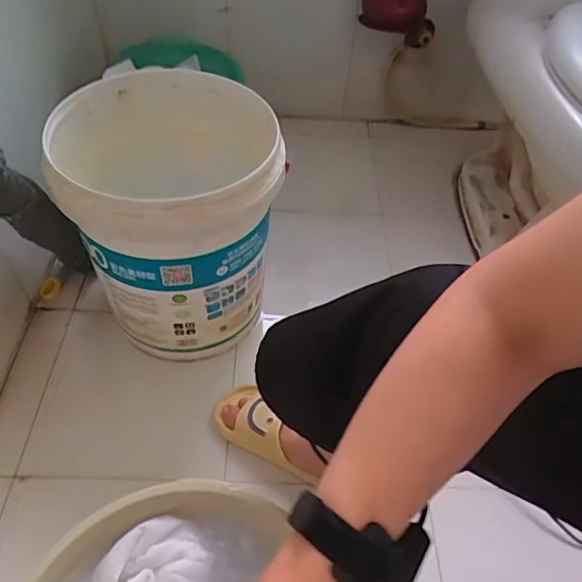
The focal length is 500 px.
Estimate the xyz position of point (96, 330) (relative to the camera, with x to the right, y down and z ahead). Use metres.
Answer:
(-0.364, 0.074, 0.936)

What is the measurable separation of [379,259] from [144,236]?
0.80m

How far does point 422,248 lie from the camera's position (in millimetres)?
1234

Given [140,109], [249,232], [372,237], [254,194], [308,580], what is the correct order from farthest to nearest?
[372,237] → [140,109] → [249,232] → [254,194] → [308,580]

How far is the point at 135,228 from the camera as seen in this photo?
58.4cm

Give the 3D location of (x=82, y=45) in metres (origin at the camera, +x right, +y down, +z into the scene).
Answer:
(-0.506, -0.596, 1.215)

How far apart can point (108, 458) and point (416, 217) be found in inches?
32.16

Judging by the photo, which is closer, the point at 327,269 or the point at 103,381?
the point at 103,381

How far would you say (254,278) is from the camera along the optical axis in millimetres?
793

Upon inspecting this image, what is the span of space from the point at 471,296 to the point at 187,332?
1.923ft

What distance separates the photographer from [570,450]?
1.102 feet

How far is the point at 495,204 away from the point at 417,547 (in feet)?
3.01

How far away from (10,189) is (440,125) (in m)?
1.04

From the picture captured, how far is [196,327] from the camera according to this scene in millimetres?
793

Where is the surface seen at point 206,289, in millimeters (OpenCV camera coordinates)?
(-122, -2, 724)

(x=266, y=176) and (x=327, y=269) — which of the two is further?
(x=327, y=269)

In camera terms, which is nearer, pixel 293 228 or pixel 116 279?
pixel 116 279

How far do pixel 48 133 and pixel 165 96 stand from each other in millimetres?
188

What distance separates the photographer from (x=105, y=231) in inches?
23.37

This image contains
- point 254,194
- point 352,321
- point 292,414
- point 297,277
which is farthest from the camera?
point 297,277

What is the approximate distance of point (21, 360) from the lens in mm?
827

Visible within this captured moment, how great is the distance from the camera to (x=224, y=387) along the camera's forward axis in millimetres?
1002

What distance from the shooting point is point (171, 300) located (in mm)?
720
